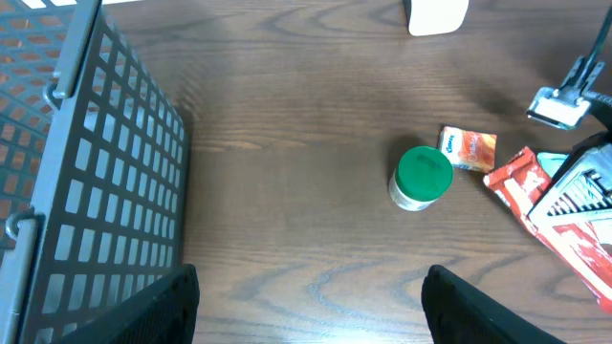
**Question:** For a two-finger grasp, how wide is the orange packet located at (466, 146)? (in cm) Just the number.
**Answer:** 7.7

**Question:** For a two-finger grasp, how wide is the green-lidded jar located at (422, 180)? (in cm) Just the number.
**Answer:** 6.2

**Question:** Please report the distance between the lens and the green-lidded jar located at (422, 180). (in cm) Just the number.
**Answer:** 37.1

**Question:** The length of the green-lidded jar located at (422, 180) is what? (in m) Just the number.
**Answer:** 0.089

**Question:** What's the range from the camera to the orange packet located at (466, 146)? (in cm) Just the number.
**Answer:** 44.3

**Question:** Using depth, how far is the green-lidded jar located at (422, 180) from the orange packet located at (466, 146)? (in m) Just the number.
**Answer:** 0.124

